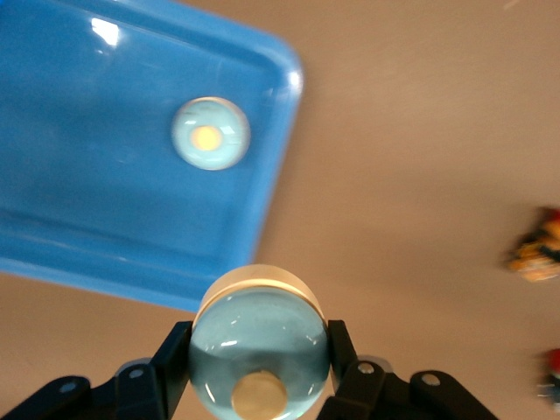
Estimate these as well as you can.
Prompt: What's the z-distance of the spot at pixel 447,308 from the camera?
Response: 39.3 centimetres.

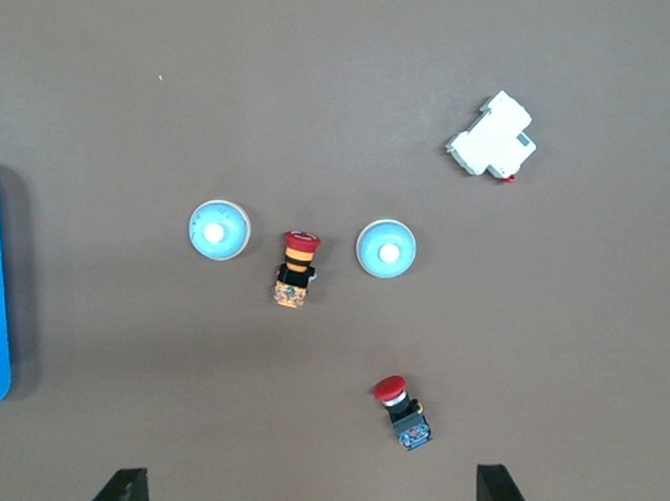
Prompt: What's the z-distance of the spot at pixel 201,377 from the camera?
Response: 63.2 centimetres.

